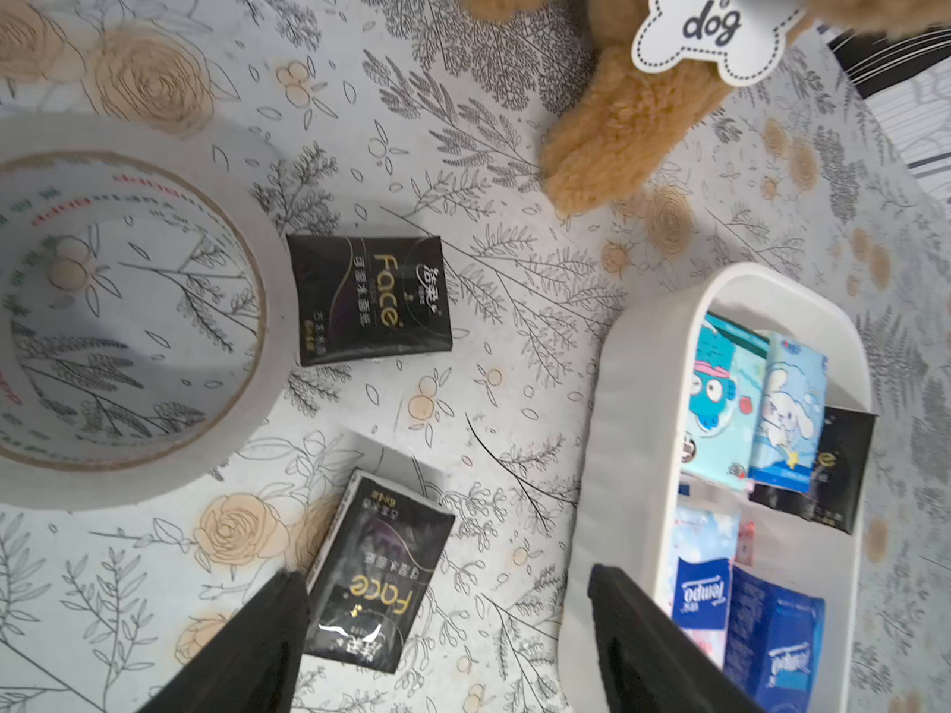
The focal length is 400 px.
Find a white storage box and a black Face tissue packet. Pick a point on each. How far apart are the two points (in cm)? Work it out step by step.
White storage box: pixel (804, 553), depth: about 24.2 cm
Black Face tissue packet: pixel (828, 506), depth: about 22.1 cm
Gap across the image: about 3.4 cm
Depth gap = 24.2 - 22.1 = 2.1 cm
Straight-line distance = sqrt(gap across the image^2 + depth gap^2) = sqrt(3.4^2 + 2.1^2) = 4.0 cm
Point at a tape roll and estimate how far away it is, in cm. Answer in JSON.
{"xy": [79, 350], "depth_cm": 14.0}
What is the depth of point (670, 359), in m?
0.18
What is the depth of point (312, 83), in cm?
17.4
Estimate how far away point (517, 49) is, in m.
0.22
